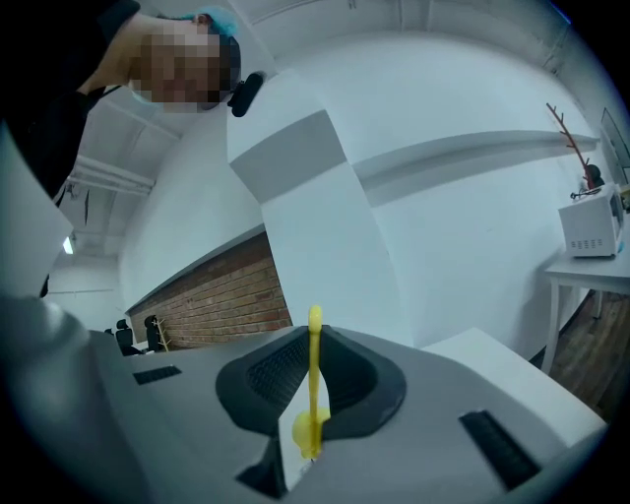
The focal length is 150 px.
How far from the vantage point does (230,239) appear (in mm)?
674

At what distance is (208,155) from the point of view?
2.616 feet

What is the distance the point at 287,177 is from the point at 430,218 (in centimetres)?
59.2

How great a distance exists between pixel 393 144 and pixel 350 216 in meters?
0.327

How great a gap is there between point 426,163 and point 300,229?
2.097 feet

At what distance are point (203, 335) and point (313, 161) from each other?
4.632 ft

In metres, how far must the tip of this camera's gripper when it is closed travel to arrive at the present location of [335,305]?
0.391

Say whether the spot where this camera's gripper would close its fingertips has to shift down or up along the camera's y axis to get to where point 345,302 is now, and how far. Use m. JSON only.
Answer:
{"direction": "down", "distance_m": 0.109}

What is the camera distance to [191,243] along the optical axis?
788 millimetres

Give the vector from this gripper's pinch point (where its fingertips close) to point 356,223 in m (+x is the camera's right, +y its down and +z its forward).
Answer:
(0.135, -0.143, 0.351)

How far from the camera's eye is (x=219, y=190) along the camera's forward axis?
0.723 m

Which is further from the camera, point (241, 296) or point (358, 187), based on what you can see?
point (241, 296)

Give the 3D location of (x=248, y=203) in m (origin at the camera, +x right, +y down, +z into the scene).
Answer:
(-0.319, -0.232, 0.647)

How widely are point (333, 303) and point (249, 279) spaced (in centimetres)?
53.6

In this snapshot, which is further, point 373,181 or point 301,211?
point 373,181

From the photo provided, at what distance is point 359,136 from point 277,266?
0.591 m

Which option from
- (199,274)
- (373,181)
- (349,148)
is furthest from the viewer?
(199,274)

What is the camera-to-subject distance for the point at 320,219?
49.5 cm

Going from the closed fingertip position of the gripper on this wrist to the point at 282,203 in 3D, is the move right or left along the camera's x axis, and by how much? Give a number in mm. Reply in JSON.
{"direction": "left", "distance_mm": 124}

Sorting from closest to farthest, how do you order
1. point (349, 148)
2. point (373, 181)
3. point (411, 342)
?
point (411, 342), point (349, 148), point (373, 181)

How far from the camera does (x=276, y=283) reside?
2.432ft

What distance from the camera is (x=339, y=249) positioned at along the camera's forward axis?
0.473 metres

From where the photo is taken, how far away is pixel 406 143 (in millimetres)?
424

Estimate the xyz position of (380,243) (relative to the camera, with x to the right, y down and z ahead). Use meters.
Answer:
(0.195, -0.027, 0.433)

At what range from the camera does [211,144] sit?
801 mm

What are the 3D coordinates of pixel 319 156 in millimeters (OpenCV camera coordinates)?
(10, -329, 456)
